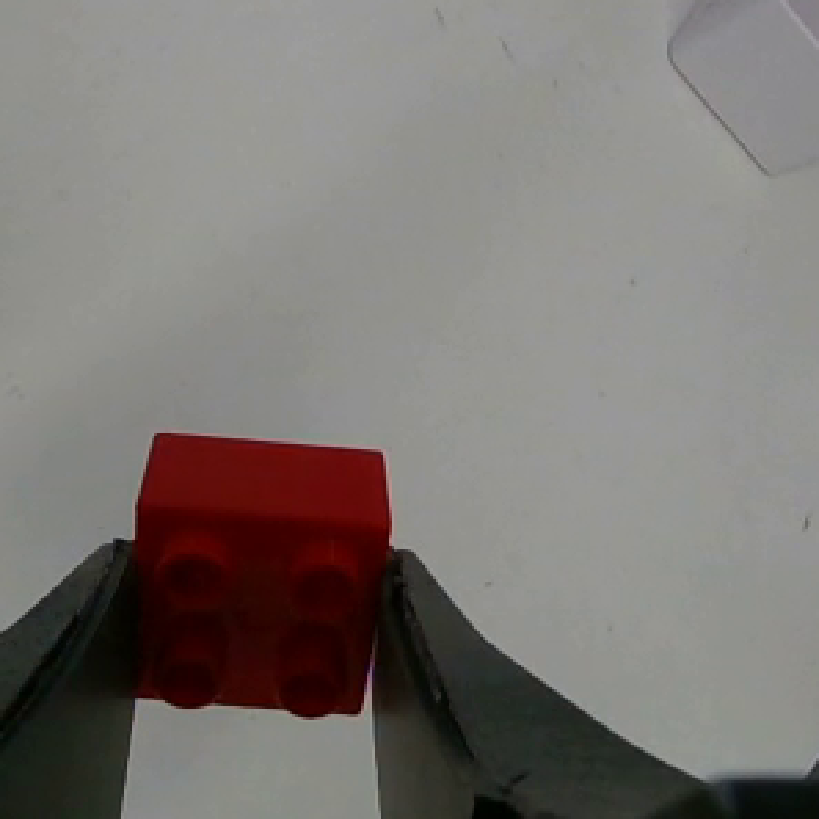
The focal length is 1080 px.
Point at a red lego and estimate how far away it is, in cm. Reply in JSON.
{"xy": [263, 522], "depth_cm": 13.4}
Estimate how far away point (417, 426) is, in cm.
45.1
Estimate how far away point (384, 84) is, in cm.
46.0
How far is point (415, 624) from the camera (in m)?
0.112
